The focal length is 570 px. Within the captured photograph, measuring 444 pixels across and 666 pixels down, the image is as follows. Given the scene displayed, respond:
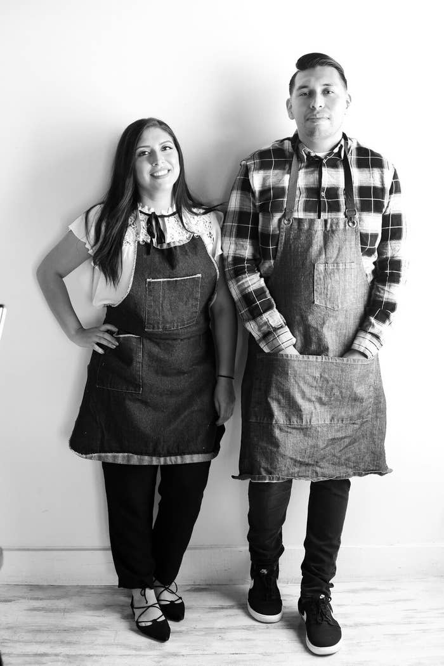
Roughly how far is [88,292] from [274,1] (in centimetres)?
109

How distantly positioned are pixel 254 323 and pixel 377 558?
1067mm

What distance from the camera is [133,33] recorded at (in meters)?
1.76

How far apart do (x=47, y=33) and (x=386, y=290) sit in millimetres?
1303

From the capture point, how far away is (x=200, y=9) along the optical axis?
5.76 feet

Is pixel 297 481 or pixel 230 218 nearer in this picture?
pixel 230 218

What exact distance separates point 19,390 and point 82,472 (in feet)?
1.21

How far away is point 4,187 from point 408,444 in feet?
5.43

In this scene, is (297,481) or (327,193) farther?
(297,481)

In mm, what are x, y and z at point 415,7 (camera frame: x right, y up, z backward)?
(605, 1021, -1789)

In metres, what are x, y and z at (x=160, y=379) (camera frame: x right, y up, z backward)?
(-0.19, -0.14, -1.76)

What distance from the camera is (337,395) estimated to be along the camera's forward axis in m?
1.74

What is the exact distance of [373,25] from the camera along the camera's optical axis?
1792mm

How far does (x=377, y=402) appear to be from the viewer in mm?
1814

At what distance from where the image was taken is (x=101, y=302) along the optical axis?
1794 mm

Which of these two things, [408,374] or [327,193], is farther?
[408,374]

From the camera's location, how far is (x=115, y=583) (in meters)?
2.11

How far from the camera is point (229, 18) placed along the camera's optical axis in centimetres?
176

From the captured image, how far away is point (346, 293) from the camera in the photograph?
1.71 metres

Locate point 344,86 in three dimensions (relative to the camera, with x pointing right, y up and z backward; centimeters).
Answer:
(36, 71, -165)

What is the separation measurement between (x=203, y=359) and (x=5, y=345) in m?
0.70
